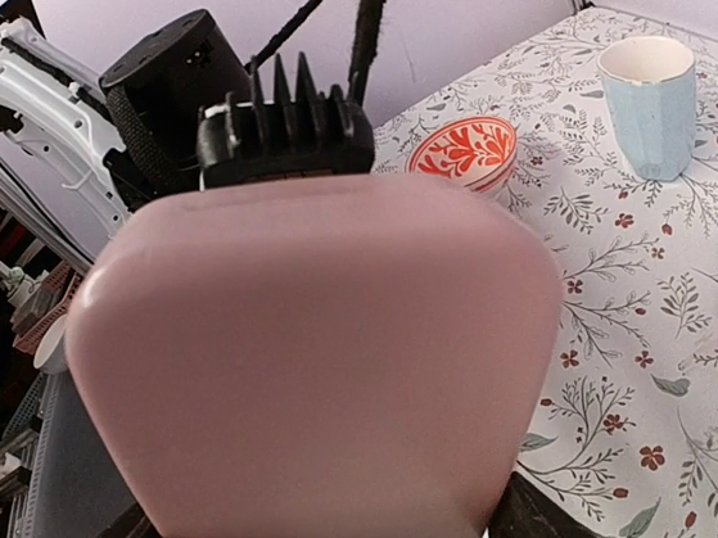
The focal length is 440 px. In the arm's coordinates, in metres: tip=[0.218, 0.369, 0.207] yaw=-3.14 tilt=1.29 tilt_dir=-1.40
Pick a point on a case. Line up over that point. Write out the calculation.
Case: pixel (320, 384)
Spot straight below the gripper: (339, 502)
Error right in the picture ≈ 0.025 m, ignoring height (the point only appears left of the landing spot because of the viewpoint)
Error up in the picture ≈ 0.001 m
Picture right, in the arm's axes = (cos(yaw), sin(yaw)) = (cos(-3.14), sin(-3.14)) = (-1.000, -0.002)
Picture up, in the arm's axes = (-sin(yaw), cos(yaw)) = (0.002, -1.000)
Move = error right · picture right + error up · picture up = 0.025 · (-1.000, -0.002) + 0.001 · (0.002, -1.000) = (-0.025, -0.001) m
New position = tip + move = (0.218, 0.369) + (-0.025, -0.001) = (0.193, 0.368) m
Length of the move = √((-0.025)² + (-0.001)²) = 0.025 m
Already lined up (within 0.02 m)? 0.025 ≥ 0.02, so no
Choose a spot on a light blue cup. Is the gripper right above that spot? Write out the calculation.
Light blue cup: pixel (651, 105)
Spot straight below the gripper: (339, 502)
Error right in the picture ≈ 0.213 m
Error up in the picture ≈ 0.233 m
Picture right, in the arm's axes = (cos(yaw), sin(yaw)) = (cos(-3.14), sin(-3.14)) = (-1.000, -0.002)
Picture up, in the arm's axes = (-sin(yaw), cos(yaw)) = (0.002, -1.000)
Move = error right · picture right + error up · picture up = 0.213 · (-1.000, -0.002) + 0.233 · (0.002, -1.000) = (-0.213, -0.233) m
New position = tip + move = (0.218, 0.369) + (-0.213, -0.233) = (0.005, 0.136) m
Length of the move = √((-0.213)² + (-0.233)²) = 0.316 m
Lined up (within 0.02 m)? 0.316 ≥ 0.02, so no
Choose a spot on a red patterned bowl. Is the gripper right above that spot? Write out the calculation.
Red patterned bowl: pixel (463, 153)
Spot straight below the gripper: (339, 502)
Error right in the picture ≈ 0.065 m
Error up in the picture ≈ 0.375 m
Picture right, in the arm's axes = (cos(yaw), sin(yaw)) = (cos(-3.14), sin(-3.14)) = (-1.000, -0.002)
Picture up, in the arm's axes = (-sin(yaw), cos(yaw)) = (0.002, -1.000)
Move = error right · picture right + error up · picture up = 0.065 · (-1.000, -0.002) + 0.375 · (0.002, -1.000) = (-0.064, -0.375) m
New position = tip + move = (0.218, 0.369) + (-0.064, -0.375) = (0.154, -0.006) m
Length of the move = √((-0.064)² + (-0.375)²) = 0.380 m
Lined up (within 0.02 m)? 0.380 ≥ 0.02, so no
